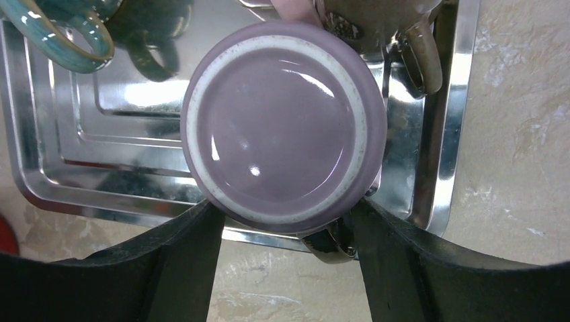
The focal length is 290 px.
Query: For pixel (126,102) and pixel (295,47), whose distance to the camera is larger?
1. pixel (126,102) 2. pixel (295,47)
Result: 1
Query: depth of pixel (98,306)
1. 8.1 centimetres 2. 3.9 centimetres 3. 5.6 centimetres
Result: 3
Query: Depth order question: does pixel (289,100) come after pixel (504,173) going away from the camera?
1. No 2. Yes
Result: 1
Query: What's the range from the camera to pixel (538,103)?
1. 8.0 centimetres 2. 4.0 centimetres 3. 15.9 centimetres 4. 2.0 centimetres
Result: 3
